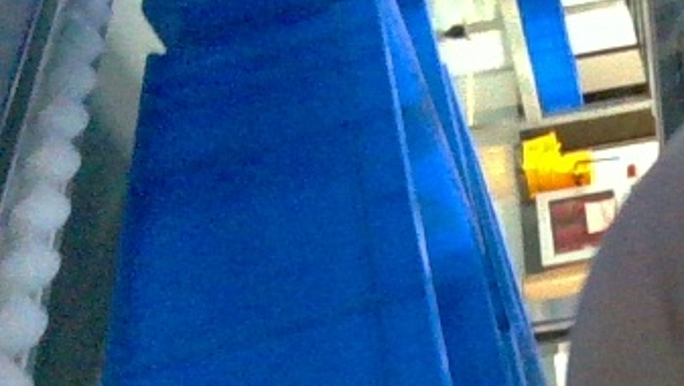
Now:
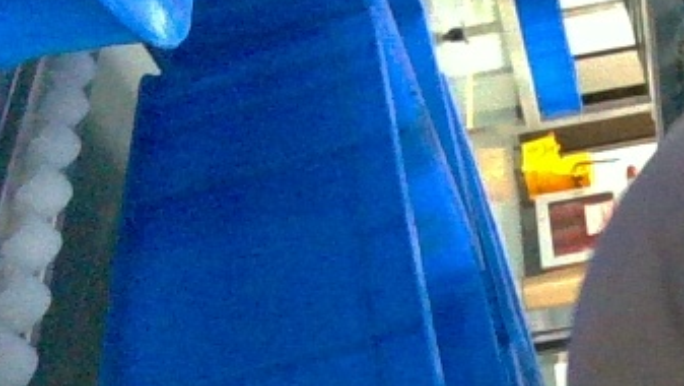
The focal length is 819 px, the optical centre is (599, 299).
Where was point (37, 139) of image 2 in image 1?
[47, 108]
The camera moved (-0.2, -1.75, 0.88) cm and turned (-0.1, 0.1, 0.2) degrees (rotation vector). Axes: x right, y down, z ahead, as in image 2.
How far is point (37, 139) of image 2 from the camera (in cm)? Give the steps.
Match in image 1: (47, 108)
Lens distortion: too large to triangulate
Depth: about 42.3 cm
